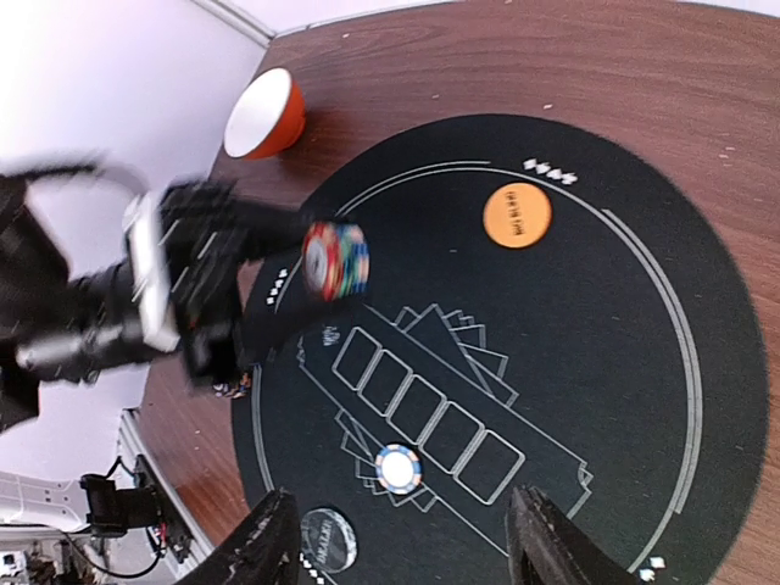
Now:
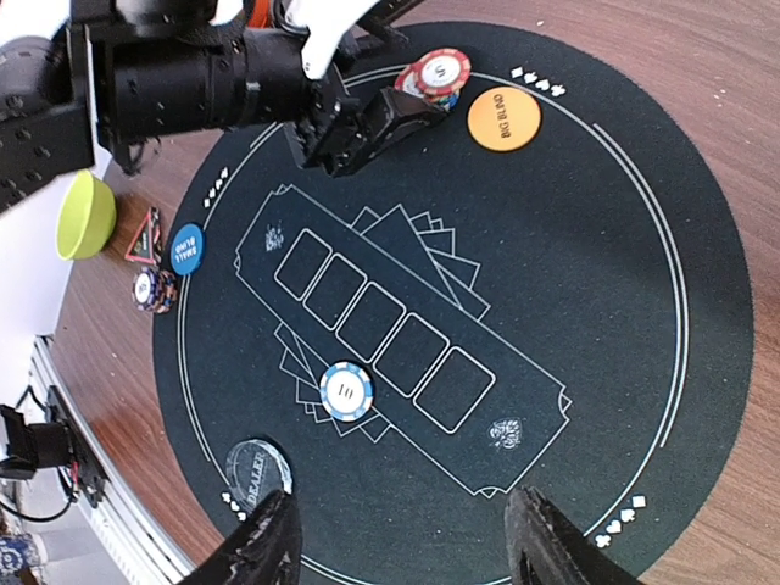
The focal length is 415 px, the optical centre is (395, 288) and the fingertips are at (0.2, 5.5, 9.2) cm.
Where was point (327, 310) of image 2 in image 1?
[379, 398]
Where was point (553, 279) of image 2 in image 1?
[572, 366]
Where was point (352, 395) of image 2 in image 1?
[404, 472]
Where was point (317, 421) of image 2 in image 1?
[375, 493]
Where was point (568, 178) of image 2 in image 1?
[582, 268]
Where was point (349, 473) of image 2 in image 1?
[402, 537]
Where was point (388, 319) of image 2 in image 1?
[430, 407]
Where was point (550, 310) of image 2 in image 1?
[570, 394]
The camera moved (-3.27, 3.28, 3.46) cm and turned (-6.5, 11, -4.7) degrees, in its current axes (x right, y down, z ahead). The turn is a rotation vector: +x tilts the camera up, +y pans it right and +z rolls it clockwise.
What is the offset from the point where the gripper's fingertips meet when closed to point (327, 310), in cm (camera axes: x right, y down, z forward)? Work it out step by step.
Same point in image 1: (379, 398)
Lens distortion: too large to triangulate
Depth ≈ 28.7 cm
Right of the camera = (x - centre x) · depth / focal length = (327 - 395) · 28.7 / 415 = -4.7 cm
Down from the camera = (y - centre y) · depth / focal length = (310 - 288) · 28.7 / 415 = 1.5 cm
From the fingertips = (right, down, depth) - fingertips = (-4.7, 1.5, 28.7) - (0.2, 5.5, 9.2) = (-4.9, -4.0, 19.5) cm
Between the fingers? no
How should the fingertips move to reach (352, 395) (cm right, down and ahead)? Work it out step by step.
Same point in image 1: (404, 472)
Lens distortion: small
Corrected for the turn = (404, 472) rotated by (6.5, -11, 4.7) degrees = (312, 418)
Shift in x = 312 - 352 = -40 px
Pixels from centre = 312 - 395 = -83 px
Depth = (focal length · move right - pixels from centre · move ahead) / shift = (415 · (-3.27) - (-83) · 3.46) / (-40) = (-1357.05 - (-287.18)) / (-40) = -1069.87 / (-40) = 26.7 cm
Right of the camera ≈ -2.8 cm
Down from the camera ≈ 7.1 cm
From the fingertips = (right, down, depth) - fingertips = (-2.8, 7.1, 26.7) - (0.2, 5.5, 9.2) = (-3.0, 1.6, 17.5) cm
Between the fingers? no
